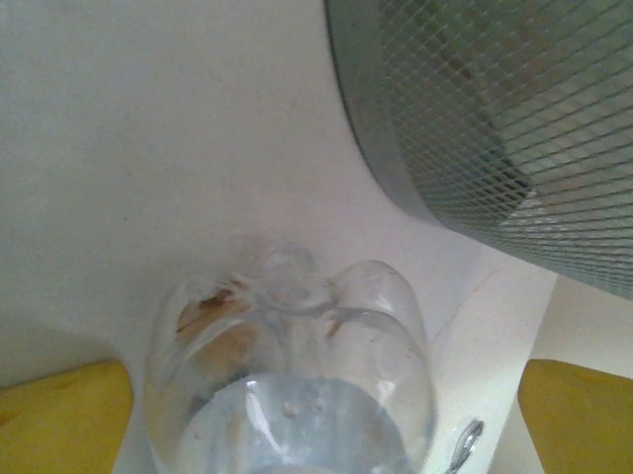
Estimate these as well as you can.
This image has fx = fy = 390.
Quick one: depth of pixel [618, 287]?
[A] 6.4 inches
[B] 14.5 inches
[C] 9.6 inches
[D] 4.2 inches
[D] 4.2 inches
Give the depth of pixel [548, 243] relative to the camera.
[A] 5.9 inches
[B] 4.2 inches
[B] 4.2 inches
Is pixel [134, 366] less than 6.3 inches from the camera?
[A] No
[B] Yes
[B] Yes
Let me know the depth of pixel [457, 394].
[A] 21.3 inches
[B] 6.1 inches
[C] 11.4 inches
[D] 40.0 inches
[C] 11.4 inches
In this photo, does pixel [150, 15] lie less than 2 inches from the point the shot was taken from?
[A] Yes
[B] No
[B] No
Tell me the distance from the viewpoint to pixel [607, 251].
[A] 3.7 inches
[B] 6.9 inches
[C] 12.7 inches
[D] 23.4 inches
[A] 3.7 inches
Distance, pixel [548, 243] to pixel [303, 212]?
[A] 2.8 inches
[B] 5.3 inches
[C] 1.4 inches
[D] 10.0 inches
[A] 2.8 inches
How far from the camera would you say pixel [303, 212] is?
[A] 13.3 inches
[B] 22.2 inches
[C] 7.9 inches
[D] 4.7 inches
[D] 4.7 inches
